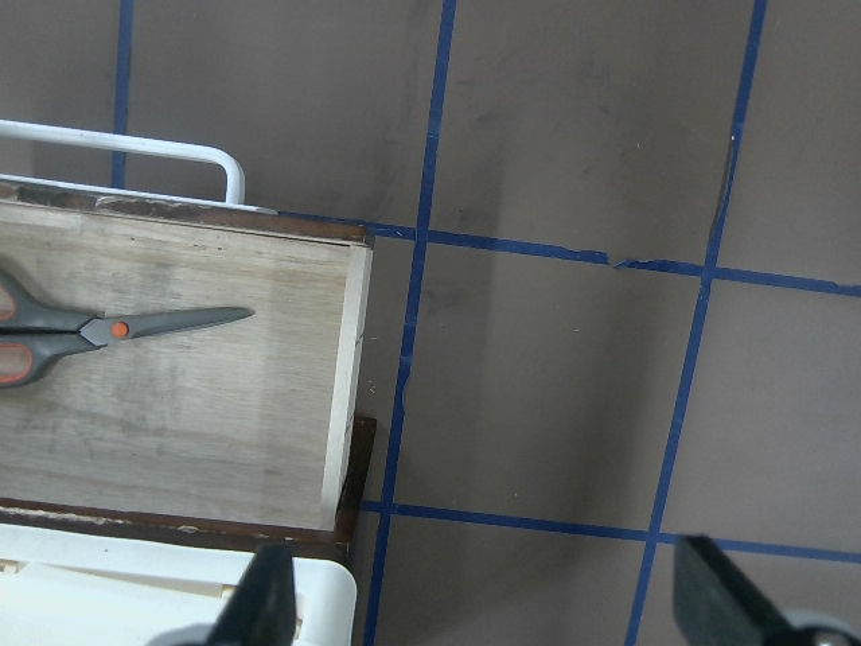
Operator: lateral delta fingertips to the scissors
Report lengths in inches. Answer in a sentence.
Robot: The lateral move that lines the hand up with the scissors is 9.8 inches to the left.
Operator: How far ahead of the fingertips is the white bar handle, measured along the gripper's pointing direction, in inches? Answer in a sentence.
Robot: Only counting the approach direction, the white bar handle is forward of the fingertip plane by 8.0 inches.
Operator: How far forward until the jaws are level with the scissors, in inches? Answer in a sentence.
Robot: Depth-wise, along the approach, the scissors lies in front of the fingers by 8.6 inches.
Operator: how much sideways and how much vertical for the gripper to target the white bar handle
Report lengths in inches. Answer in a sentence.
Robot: Centering the claw on the white bar handle means moving it 9.9 inches to the left and 5.9 inches up.
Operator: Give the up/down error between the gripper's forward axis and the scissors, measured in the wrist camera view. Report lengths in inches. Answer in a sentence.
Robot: Seen from the wrist camera, the scissors sits off the gripper axis vertically, at 1.2 inches up.
